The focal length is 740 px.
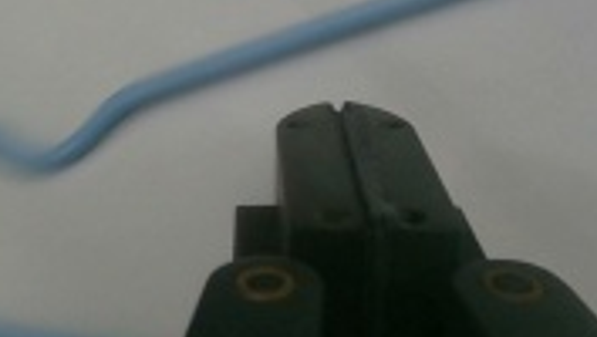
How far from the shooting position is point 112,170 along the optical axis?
146 millimetres

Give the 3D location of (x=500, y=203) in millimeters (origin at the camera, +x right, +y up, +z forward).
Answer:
(35, -6, 129)

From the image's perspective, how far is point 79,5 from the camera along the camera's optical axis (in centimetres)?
16.0

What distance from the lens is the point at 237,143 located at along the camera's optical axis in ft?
0.468

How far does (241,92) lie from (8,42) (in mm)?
57

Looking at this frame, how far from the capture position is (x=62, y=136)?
0.495ft

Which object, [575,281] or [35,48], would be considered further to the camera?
[35,48]

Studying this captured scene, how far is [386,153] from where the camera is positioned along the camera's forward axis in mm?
87

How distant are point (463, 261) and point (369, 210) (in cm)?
1.0

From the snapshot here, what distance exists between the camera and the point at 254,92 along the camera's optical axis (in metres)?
0.145

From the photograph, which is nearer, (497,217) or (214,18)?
(497,217)

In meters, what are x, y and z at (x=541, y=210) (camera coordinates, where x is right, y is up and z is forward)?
(0.041, -0.007, 0.127)

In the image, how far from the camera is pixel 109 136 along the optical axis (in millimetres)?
149

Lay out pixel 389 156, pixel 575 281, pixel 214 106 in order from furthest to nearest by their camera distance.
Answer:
pixel 214 106 → pixel 575 281 → pixel 389 156

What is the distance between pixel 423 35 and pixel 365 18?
1.2 centimetres

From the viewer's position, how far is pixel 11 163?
0.497 feet

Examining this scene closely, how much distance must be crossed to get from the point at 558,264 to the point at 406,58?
46mm
